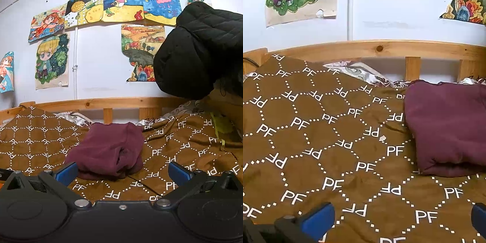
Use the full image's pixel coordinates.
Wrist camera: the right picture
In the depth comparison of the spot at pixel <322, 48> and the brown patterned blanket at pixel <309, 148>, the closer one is the brown patterned blanket at pixel <309, 148>.
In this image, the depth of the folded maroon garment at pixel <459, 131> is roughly 345 millimeters.
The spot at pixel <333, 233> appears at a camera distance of 242 millimeters.
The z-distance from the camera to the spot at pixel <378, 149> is 415 millimeters.
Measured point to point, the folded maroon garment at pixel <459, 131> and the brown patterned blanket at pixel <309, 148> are 270 millimeters apart.
